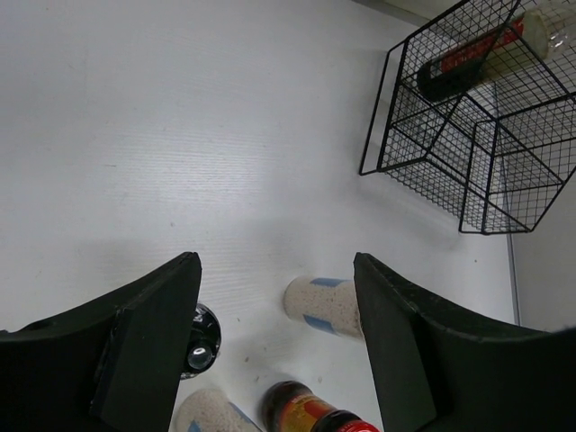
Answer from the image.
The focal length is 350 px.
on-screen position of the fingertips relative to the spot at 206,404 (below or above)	above
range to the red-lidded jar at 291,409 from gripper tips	11 inches
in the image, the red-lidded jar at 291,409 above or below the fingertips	below
